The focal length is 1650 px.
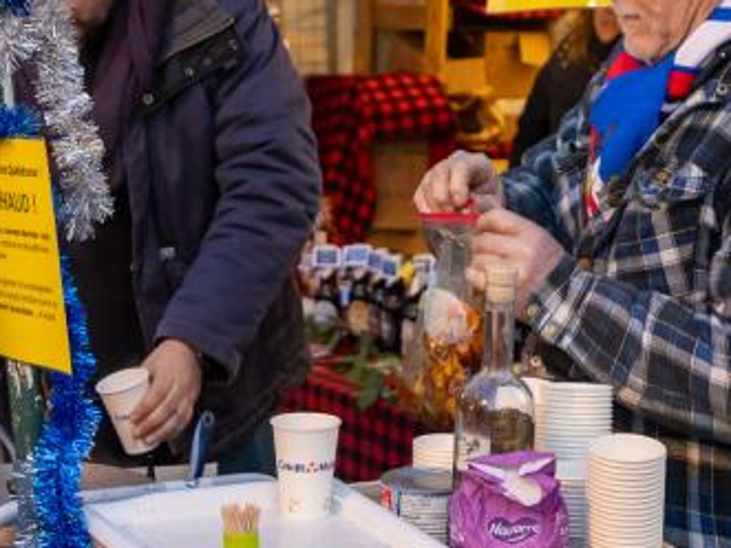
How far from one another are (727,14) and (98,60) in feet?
3.72

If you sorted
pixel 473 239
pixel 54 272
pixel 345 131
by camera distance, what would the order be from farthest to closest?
pixel 345 131, pixel 473 239, pixel 54 272

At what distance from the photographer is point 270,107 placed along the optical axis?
2.89 m

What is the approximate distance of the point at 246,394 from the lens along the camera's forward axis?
9.79 ft

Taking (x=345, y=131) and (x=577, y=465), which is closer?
(x=577, y=465)

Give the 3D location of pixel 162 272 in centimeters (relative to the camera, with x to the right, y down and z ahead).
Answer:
(-35, 0, 287)

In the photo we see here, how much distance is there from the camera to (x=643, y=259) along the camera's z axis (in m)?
2.19

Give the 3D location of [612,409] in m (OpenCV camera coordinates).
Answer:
(0.32, 0.18, 2.22)

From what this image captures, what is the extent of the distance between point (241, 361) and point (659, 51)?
97 cm

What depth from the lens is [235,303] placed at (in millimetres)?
2702

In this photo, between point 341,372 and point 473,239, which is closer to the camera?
point 473,239

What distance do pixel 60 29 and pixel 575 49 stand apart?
177 inches

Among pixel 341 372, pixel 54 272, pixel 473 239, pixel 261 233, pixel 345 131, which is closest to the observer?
pixel 54 272

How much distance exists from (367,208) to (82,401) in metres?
4.47

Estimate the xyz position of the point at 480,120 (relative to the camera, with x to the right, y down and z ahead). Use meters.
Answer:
(0.49, -0.65, 7.12)

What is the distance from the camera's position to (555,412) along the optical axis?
2.02 m

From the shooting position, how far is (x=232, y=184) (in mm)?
2852

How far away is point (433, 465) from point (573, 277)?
11.7 inches

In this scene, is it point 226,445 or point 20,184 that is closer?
point 20,184

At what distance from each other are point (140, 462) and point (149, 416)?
0.62 meters

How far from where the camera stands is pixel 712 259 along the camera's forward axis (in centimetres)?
215

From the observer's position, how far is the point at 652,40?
2.28m

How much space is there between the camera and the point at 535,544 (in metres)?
1.78
